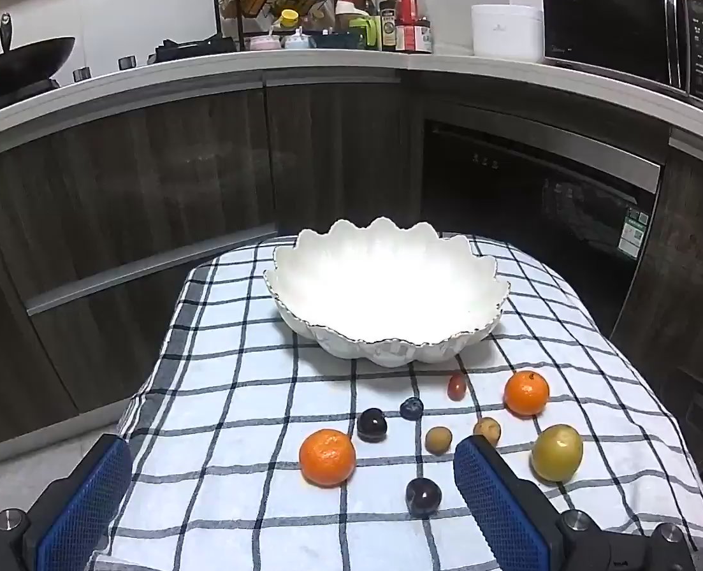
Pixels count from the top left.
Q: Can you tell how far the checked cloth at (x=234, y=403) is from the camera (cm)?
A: About 35.0 centimeters.
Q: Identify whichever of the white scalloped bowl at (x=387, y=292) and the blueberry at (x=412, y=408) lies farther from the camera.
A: The white scalloped bowl.
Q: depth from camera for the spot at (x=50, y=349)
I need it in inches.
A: About 25.5 inches.
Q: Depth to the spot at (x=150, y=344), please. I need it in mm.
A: About 796 millimeters.
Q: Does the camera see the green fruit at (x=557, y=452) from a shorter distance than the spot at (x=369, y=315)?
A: Yes.
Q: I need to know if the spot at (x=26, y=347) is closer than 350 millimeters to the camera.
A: No.
